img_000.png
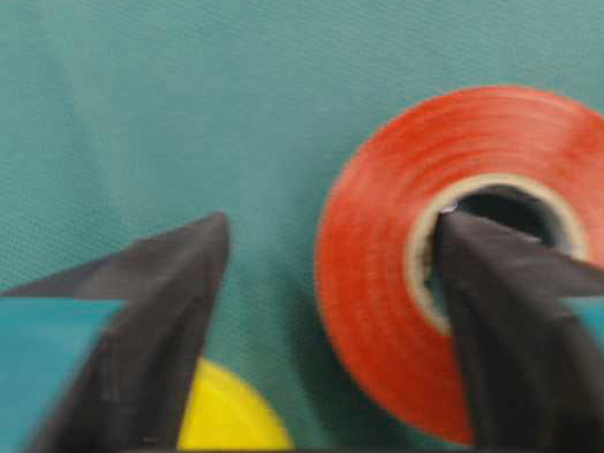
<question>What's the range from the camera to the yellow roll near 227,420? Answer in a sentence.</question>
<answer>Relative to the camera, the yellow roll near 227,420 sits at a depth of 15.1 cm.</answer>
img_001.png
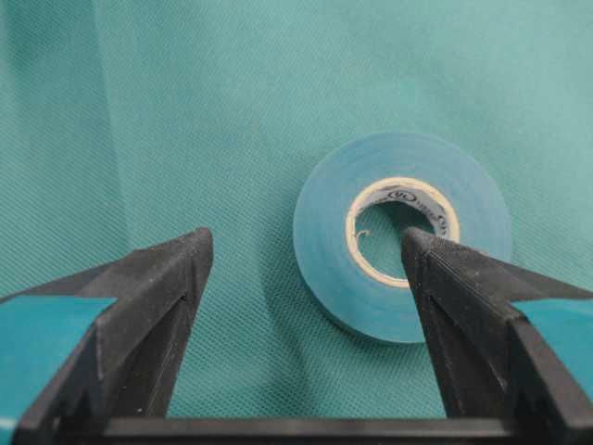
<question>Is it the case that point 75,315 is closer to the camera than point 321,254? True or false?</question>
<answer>true</answer>
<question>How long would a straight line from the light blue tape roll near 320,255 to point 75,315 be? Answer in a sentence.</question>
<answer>In the real scene, the light blue tape roll near 320,255 and point 75,315 are separated by 10.1 cm, point to point.</answer>
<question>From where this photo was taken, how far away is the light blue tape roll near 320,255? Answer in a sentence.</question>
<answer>Seen from the camera, the light blue tape roll near 320,255 lies at a depth of 18.8 cm.</answer>
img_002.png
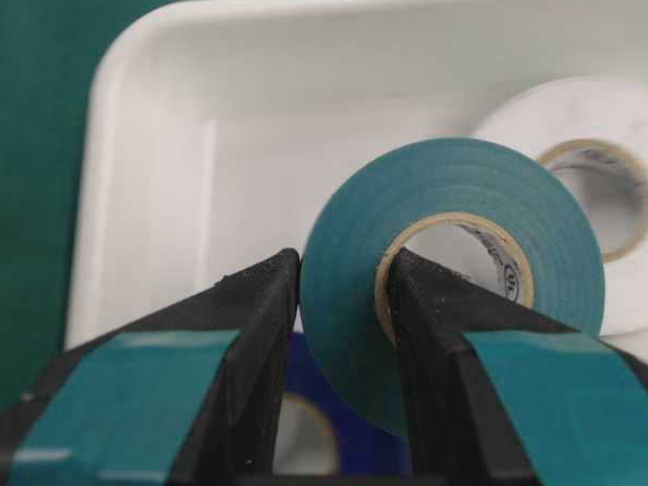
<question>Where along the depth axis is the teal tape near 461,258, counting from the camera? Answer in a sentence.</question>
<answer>The teal tape near 461,258 appears at a camera distance of 20.5 cm.</answer>
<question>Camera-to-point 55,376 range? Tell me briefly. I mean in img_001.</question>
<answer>The distance between the lens and point 55,376 is 9.0 cm.</answer>
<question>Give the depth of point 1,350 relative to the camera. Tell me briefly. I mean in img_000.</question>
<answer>Point 1,350 lies at roughly 9.2 cm from the camera.</answer>
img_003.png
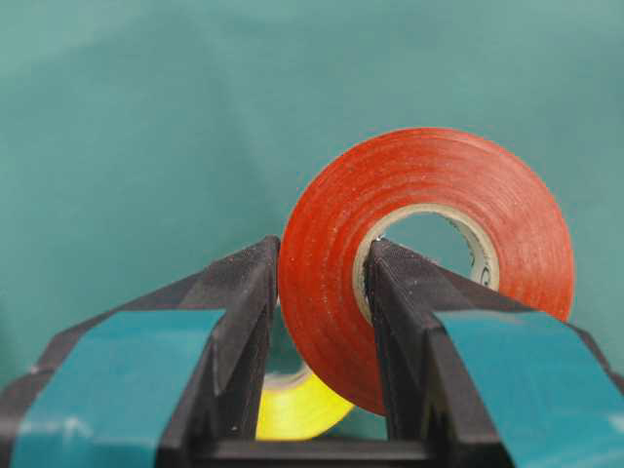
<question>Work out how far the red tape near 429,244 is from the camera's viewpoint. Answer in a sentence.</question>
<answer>Looking through the camera, the red tape near 429,244 is about 24.9 cm away.</answer>
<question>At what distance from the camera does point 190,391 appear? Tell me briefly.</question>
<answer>The camera sees point 190,391 at a depth of 7.7 cm.</answer>
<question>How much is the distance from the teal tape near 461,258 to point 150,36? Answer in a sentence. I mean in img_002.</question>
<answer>The direct distance between the teal tape near 461,258 and point 150,36 works out to 12.2 cm.</answer>
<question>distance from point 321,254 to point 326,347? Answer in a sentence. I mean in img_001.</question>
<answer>Measured point to point, point 321,254 and point 326,347 are 3.2 cm apart.</answer>
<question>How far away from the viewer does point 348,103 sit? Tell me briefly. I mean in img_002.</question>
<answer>From the lens, point 348,103 is about 23.8 cm away.</answer>
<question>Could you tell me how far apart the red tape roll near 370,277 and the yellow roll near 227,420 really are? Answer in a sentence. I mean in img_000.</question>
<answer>The red tape roll near 370,277 and the yellow roll near 227,420 sit about 4.1 cm from each other.</answer>
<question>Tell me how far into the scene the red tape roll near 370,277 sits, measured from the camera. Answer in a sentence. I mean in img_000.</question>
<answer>The distance from the camera to the red tape roll near 370,277 is 14.9 cm.</answer>
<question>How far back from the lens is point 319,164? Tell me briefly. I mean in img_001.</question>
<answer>From the lens, point 319,164 is about 19.8 cm away.</answer>
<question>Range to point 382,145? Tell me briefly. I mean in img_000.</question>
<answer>The distance between the lens and point 382,145 is 15.2 cm.</answer>
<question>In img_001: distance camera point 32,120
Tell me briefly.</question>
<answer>Measured from the camera, point 32,120 is 21.7 cm away.</answer>
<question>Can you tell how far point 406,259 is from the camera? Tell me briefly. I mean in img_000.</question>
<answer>Point 406,259 appears at a camera distance of 14.9 cm.</answer>
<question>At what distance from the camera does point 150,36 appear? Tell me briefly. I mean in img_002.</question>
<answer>Point 150,36 appears at a camera distance of 22.3 cm.</answer>
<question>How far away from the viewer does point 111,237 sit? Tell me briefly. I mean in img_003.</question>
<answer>In camera coordinates, point 111,237 has a depth of 26.1 cm.</answer>
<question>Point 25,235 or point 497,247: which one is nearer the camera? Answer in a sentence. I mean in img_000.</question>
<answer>Out of point 25,235 and point 497,247, closest to the camera is point 497,247.</answer>
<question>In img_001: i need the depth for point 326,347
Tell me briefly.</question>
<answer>The camera is separated from point 326,347 by 19.6 cm.</answer>
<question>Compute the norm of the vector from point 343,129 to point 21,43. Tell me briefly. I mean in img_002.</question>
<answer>Straight-line distance, point 343,129 to point 21,43: 15.0 cm.</answer>
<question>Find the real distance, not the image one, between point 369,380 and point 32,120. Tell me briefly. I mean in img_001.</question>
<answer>The distance separating point 369,380 and point 32,120 is roughly 15.2 cm.</answer>
